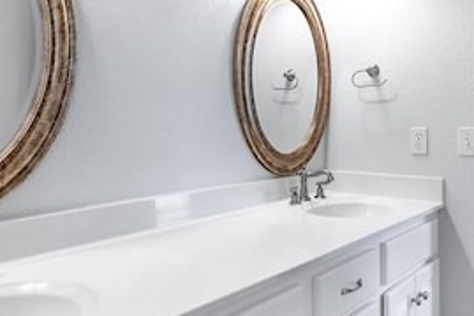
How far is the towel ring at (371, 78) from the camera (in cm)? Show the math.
Edges: (350, 79), (387, 79)
Actual size ≈ 16.7 cm
Size in pixels = 387 - 350 = 37 px
Focal length ≈ 470 px
Depth = focal length × actual size / size in pixels = 470 × 16.7 / 37 = 212.1 cm
